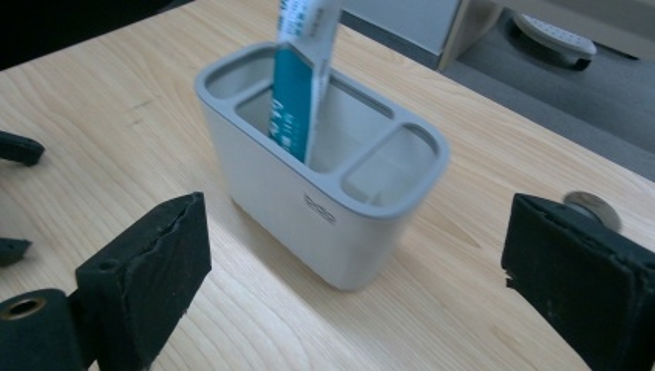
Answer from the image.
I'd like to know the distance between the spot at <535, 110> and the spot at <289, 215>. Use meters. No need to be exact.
1.41 meters or so.
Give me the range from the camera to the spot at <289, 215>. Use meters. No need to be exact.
Depth: 0.21 meters.
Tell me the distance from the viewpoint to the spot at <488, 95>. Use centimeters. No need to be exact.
That's 135 centimeters.
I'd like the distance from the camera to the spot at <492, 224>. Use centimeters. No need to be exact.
Its depth is about 29 centimeters.
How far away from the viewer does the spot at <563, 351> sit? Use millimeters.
It's 230 millimeters away.
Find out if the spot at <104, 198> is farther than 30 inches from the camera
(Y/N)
N.
